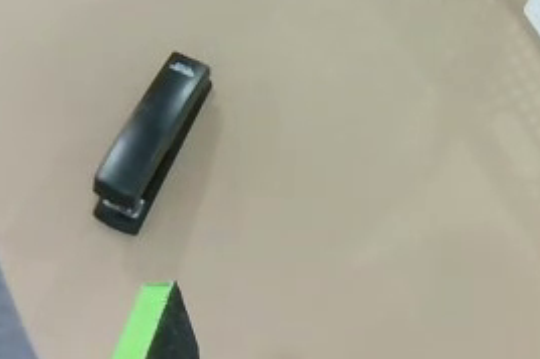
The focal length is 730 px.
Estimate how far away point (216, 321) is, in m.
0.449
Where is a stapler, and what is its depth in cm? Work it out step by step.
Pixel: (152, 142)
Endpoints: (105, 224), (189, 59)
Size in pixels = sqrt((189 - 105)^2 + (224 - 59)^2) = 185 px
Real size ≈ 12.0 cm
Depth = focal length * real size / size in pixels = 730 * 12.0 / 185 = 47.4 cm
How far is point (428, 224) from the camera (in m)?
0.496
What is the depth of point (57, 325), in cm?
43.0
